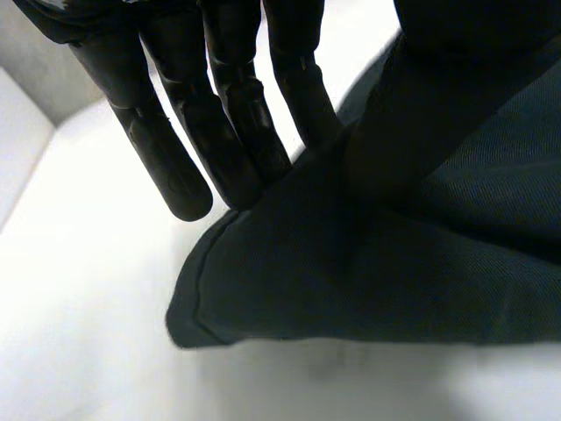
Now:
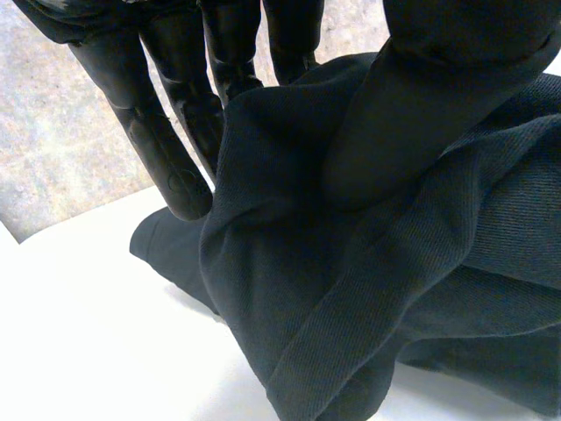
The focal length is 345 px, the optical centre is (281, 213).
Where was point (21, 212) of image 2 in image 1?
[52, 91]
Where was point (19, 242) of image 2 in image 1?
[57, 127]
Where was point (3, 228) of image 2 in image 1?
[36, 109]
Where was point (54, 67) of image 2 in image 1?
out of view
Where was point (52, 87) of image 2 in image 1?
out of view
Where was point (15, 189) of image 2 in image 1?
[39, 62]
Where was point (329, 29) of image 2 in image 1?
out of view
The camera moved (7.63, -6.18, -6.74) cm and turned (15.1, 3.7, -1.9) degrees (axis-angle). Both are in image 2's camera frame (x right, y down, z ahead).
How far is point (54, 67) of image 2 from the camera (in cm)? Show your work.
In image 1: out of view, so can't triangulate
Estimated depth ≈ 56.5 cm
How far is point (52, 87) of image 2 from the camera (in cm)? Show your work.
In image 1: out of view, so can't triangulate
Estimated depth ≈ 57.4 cm
